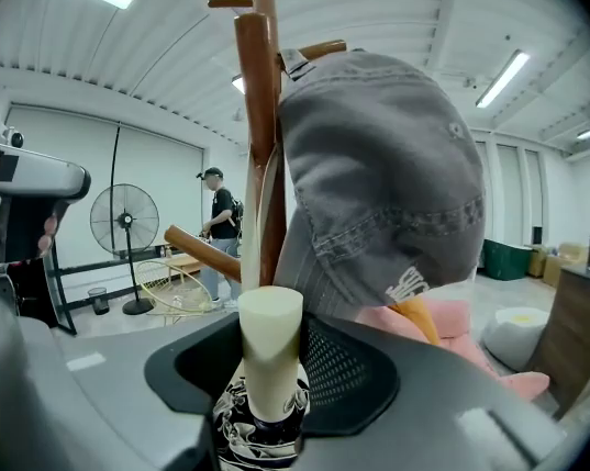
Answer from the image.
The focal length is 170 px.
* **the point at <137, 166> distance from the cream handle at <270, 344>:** 318 centimeters
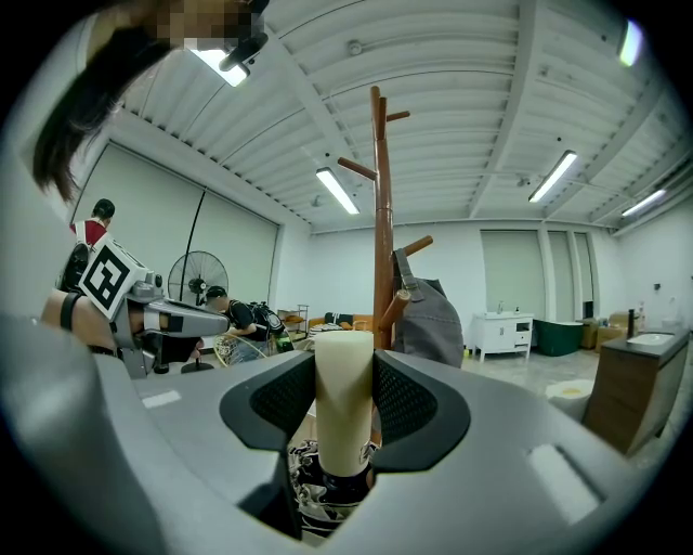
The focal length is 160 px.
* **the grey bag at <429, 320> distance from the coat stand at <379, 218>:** 19 centimeters
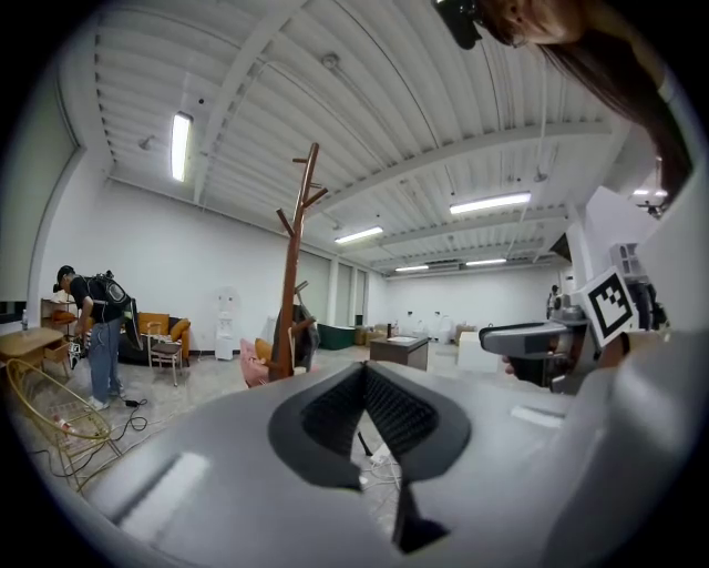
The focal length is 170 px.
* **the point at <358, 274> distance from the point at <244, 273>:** 342 centimeters
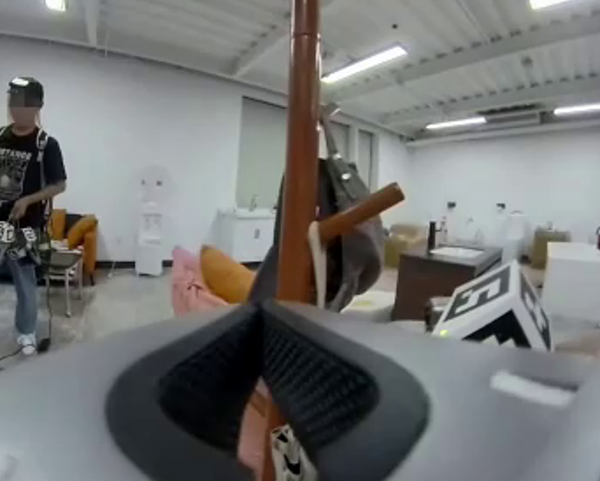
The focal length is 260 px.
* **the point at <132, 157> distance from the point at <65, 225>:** 110 centimeters
